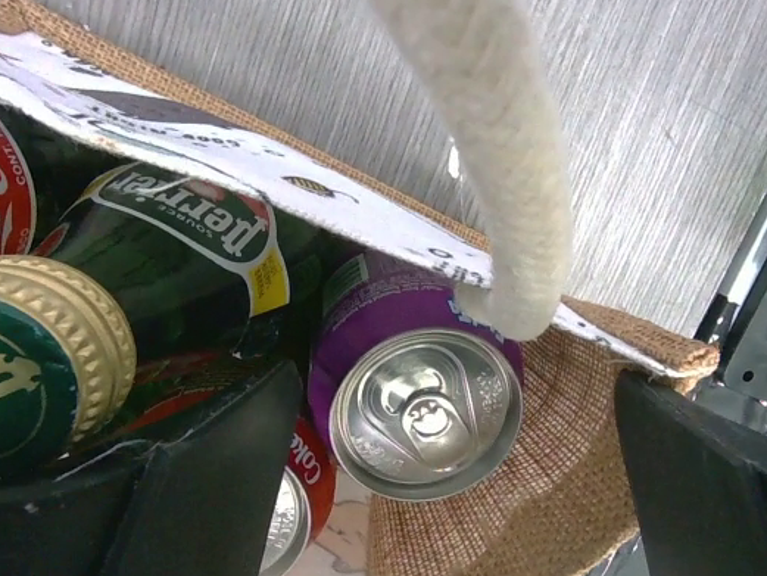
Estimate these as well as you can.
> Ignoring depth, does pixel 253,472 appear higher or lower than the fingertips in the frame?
Lower.
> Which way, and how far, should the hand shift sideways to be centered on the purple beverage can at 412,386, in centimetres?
1.1 cm left.
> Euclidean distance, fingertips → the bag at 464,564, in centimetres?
5.4 cm.
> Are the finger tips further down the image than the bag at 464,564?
No.
